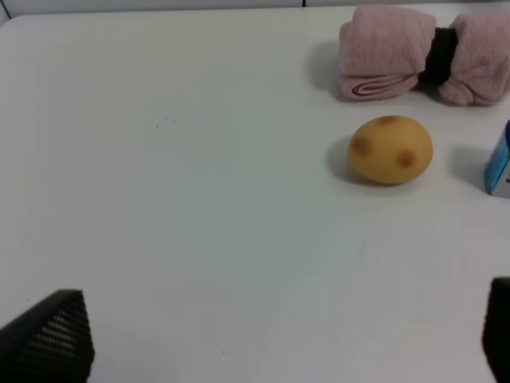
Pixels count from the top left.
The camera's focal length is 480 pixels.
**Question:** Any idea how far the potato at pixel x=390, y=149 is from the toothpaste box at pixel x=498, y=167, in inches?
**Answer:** about 3.8 in

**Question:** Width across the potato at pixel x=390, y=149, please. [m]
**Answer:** about 0.074 m

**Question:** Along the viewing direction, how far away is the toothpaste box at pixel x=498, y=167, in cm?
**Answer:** about 43.2 cm

